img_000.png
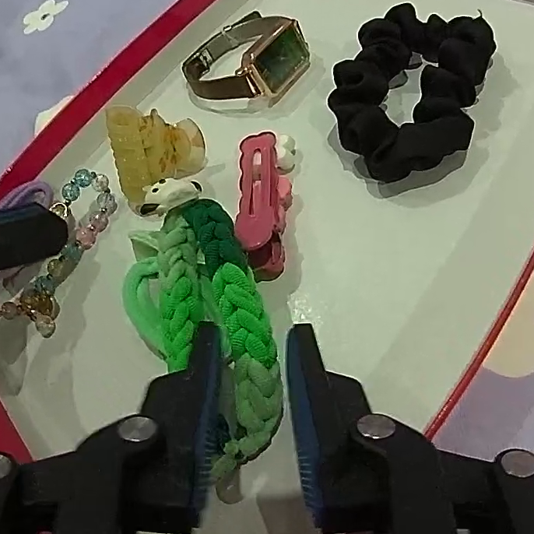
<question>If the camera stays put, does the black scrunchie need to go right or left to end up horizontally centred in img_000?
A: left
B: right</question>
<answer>A</answer>
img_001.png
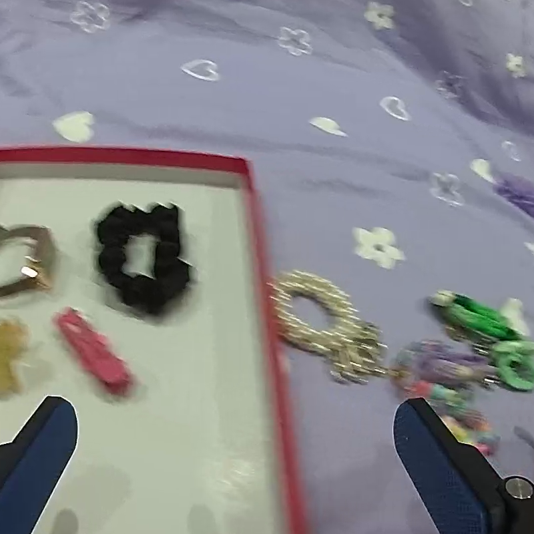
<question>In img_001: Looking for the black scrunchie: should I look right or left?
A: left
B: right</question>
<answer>A</answer>
